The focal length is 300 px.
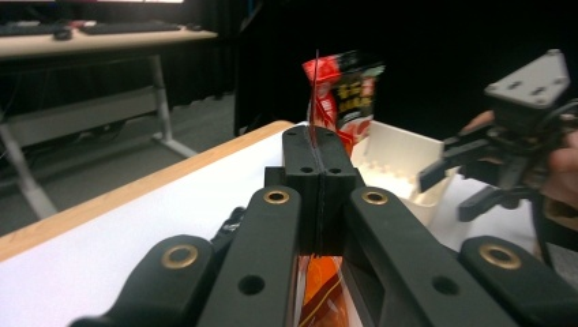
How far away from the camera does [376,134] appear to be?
0.547 m

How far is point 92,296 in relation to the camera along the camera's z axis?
317 millimetres

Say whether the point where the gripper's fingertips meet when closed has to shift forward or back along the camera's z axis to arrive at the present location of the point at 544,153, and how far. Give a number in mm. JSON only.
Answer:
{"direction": "forward", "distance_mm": 173}

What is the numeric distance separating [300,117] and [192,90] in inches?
53.16

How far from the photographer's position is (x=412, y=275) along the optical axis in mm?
52

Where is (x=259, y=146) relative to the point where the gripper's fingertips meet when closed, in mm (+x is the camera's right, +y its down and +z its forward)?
(-68, -33, 532)

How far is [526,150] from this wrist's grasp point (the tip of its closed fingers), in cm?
28.7

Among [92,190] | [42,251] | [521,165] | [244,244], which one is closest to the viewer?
[244,244]

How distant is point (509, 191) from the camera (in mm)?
276

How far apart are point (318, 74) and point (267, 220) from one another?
390 millimetres

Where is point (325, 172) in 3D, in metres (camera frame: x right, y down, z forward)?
(0.011, 0.002, 0.087)

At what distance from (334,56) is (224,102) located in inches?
94.09

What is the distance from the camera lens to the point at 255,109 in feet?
5.583

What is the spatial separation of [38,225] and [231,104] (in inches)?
93.76

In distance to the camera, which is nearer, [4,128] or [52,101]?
[4,128]

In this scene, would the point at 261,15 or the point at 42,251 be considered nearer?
the point at 42,251

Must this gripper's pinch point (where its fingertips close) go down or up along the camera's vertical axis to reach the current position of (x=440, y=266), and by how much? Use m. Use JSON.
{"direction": "down", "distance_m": 0.024}

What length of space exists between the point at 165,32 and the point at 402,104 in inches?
45.72

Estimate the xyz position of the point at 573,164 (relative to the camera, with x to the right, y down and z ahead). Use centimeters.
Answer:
(24.9, 0.0, 25.8)

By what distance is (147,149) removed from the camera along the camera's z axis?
1.940m

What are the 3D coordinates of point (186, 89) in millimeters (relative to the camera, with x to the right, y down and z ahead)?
(-862, -626, 2474)

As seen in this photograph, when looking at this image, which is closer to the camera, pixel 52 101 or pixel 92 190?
pixel 92 190

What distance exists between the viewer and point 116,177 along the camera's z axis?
1.639 m

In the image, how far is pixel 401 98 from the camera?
1.128m

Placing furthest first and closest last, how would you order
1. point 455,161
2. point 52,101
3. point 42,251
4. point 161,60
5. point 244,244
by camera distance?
point 161,60 → point 52,101 → point 42,251 → point 455,161 → point 244,244

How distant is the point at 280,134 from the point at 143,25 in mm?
1195

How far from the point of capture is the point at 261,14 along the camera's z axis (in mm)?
1434
